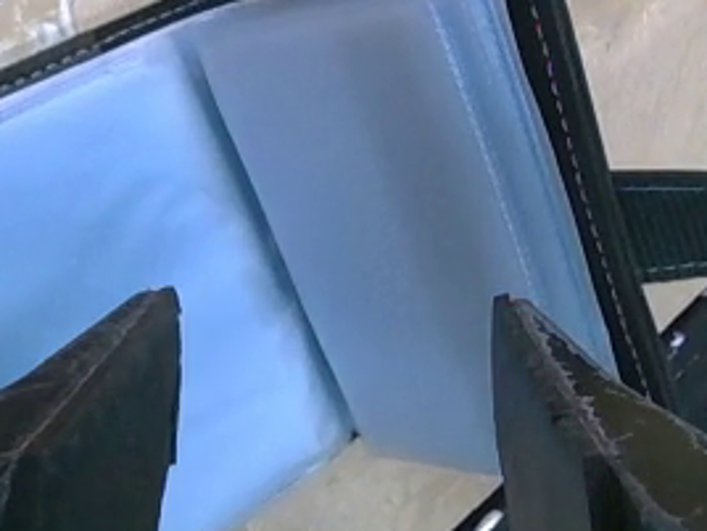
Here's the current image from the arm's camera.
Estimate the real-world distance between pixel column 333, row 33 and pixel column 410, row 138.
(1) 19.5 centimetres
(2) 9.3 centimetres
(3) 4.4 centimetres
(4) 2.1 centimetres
4
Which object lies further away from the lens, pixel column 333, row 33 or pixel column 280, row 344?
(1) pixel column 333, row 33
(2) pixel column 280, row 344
2
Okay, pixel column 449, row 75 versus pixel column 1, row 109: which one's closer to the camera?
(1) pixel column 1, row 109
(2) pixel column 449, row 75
2
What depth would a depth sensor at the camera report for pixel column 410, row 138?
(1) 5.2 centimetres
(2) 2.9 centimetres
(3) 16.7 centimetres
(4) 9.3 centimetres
3
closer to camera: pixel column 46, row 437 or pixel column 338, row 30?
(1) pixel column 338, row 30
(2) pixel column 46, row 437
2
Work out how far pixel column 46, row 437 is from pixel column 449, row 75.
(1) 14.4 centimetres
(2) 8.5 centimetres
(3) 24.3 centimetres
2
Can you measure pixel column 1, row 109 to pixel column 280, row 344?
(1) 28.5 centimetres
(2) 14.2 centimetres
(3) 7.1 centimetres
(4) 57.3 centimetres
3
